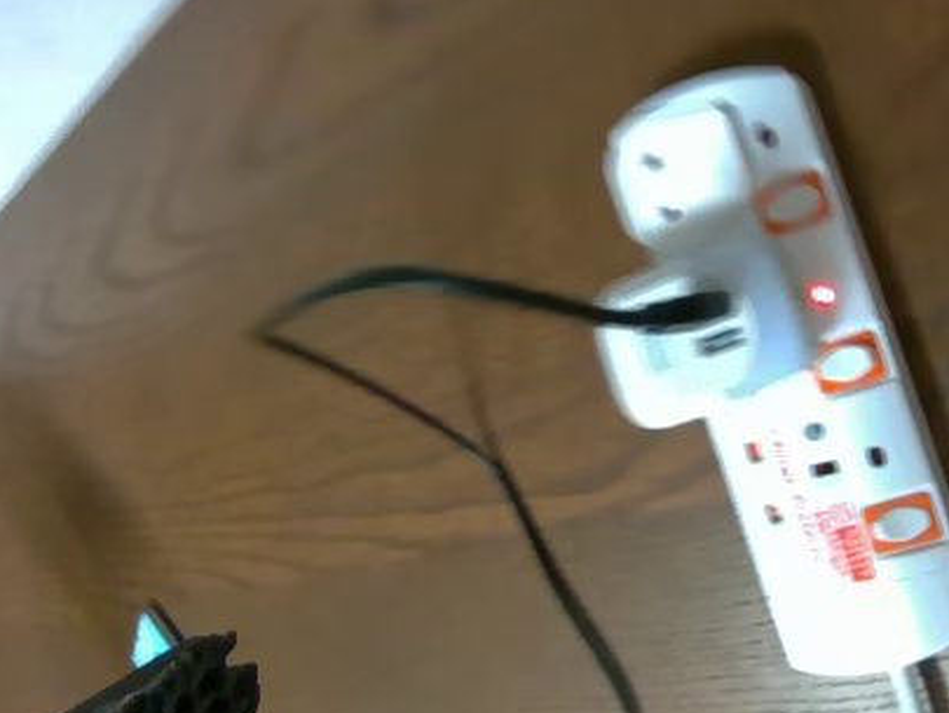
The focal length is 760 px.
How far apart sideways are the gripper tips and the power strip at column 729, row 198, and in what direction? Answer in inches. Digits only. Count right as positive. 1.8
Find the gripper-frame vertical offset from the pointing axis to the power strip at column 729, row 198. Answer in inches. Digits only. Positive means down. -1.0
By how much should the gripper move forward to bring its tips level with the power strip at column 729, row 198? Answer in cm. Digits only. 18.6
